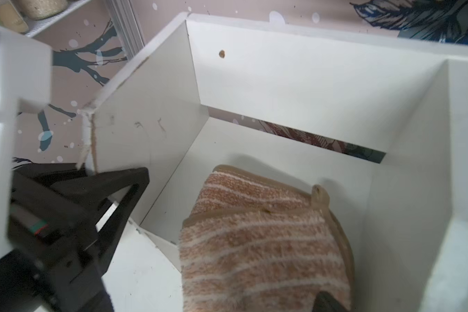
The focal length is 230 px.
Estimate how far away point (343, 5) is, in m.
0.39
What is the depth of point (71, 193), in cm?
13.2
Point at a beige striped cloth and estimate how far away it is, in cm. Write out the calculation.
Location: (265, 251)
Endpoints: (181, 260), (350, 297)
Size in pixels = √((350 - 181)² + (297 - 260)²) = 173 px
Actual size ≈ 11.1 cm
Depth = focal length · actual size / size in pixels = 230 · 11.1 / 173 = 14.8 cm
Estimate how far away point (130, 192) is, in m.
0.18
